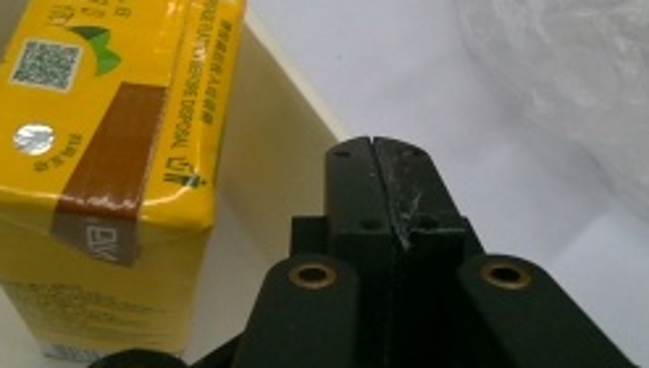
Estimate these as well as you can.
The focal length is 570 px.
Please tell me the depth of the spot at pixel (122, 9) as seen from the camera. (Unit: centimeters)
10.4 centimeters, roughly.
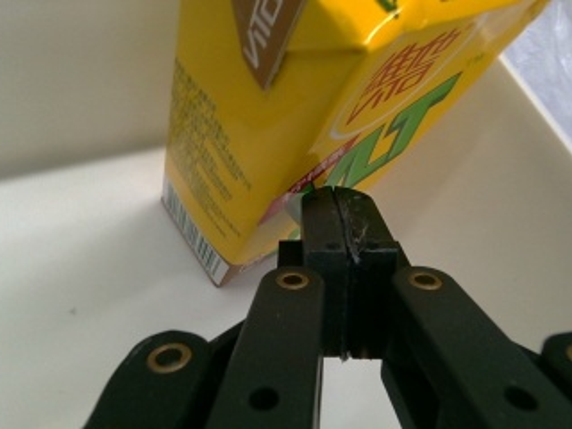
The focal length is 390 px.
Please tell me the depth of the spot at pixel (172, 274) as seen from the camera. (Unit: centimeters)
13.6 centimeters, roughly.
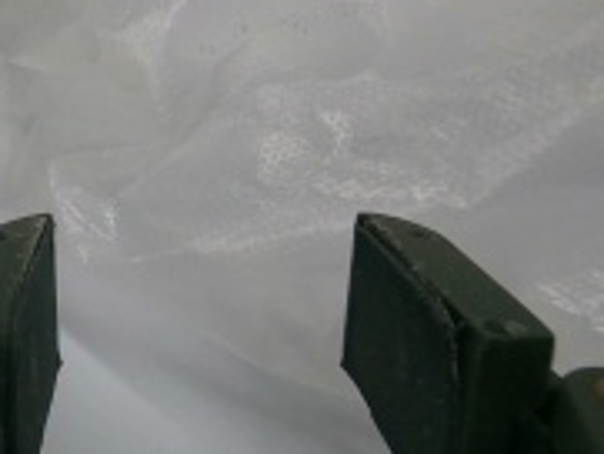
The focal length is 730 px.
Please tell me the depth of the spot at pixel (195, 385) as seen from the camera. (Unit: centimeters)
14.6 centimeters, roughly.
